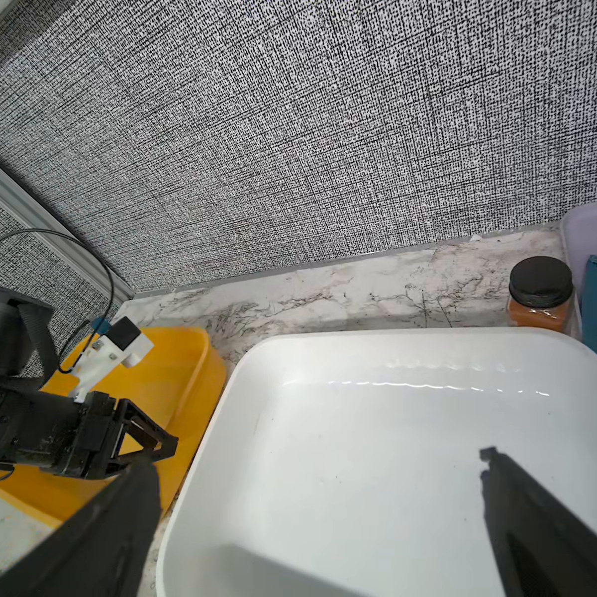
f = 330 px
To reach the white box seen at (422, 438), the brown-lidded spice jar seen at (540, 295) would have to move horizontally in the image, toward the left.
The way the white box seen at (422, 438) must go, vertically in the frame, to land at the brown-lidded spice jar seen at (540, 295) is up.
